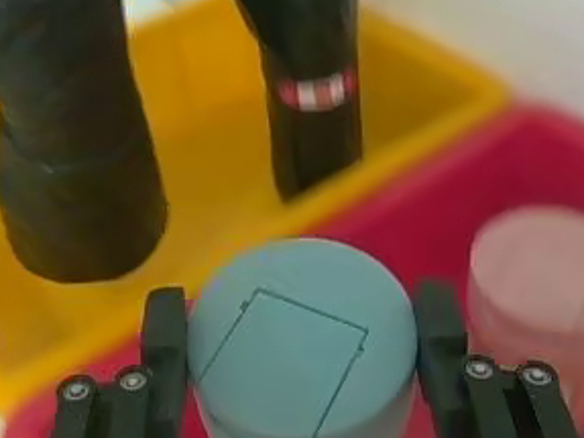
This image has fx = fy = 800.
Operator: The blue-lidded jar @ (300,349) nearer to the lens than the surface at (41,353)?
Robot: yes
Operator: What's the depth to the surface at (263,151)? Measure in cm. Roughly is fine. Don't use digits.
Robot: forty-three centimetres
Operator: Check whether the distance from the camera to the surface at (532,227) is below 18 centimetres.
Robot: no
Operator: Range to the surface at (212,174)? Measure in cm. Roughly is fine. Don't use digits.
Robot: forty-three centimetres
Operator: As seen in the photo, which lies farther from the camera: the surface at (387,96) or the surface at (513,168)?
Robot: the surface at (387,96)
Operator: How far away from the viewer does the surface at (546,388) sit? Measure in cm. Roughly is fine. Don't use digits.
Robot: fourteen centimetres
